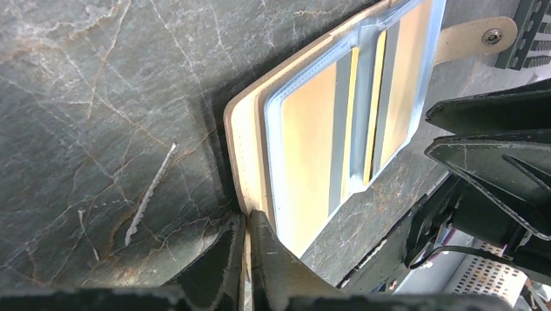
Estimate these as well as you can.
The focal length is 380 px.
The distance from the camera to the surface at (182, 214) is 12.5cm.
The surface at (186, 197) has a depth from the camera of 12.5cm.
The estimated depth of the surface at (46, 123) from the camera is 8.2cm.
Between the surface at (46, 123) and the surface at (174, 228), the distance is 5.7cm.
